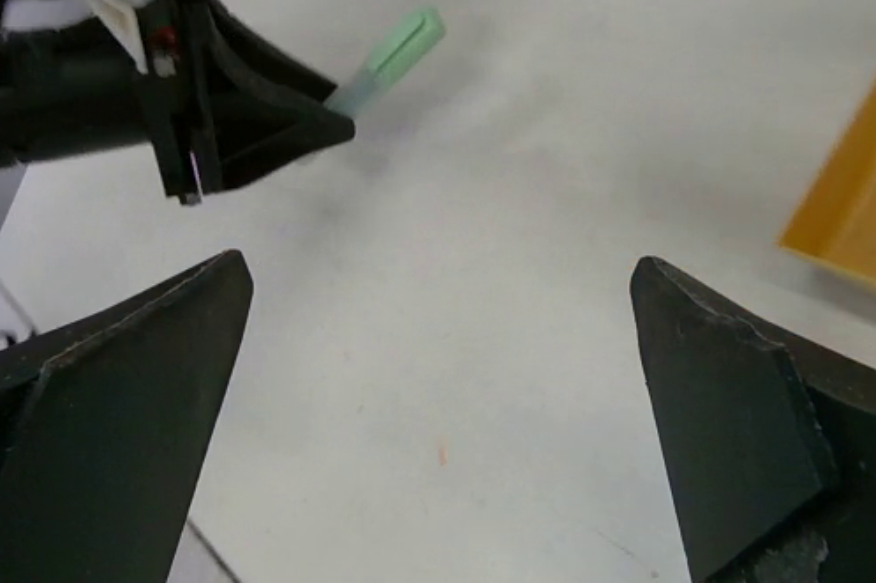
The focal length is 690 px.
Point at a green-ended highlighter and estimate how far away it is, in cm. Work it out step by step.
Position in the image: (416, 36)
Edges: (335, 112), (438, 15)
Size in pixels = sqrt((438 - 335)^2 + (112 - 15)^2) = 141 px
Physical size: about 7.8 cm
Depth = focal length * physical size / size in pixels = 690 * 7.8 / 141 = 38.2 cm
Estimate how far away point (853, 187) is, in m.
0.27
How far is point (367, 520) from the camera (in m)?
0.38
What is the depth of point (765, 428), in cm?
8.5
